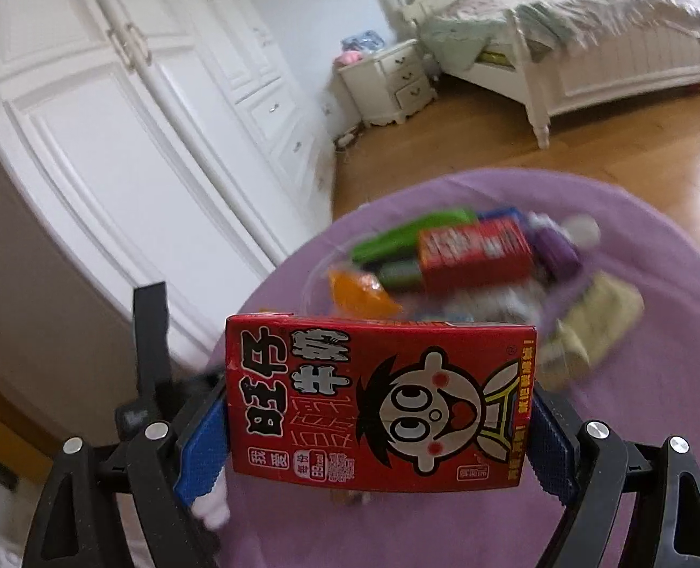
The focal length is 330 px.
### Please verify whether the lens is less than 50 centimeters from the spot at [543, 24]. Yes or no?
no

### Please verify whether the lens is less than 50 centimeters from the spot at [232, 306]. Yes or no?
no

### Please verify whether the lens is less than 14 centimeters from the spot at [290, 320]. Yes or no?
yes

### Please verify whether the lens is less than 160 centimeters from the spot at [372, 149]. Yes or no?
no

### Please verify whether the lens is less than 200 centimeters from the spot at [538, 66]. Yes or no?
yes

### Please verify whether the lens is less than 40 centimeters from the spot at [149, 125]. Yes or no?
no

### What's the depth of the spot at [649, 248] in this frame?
21 centimeters

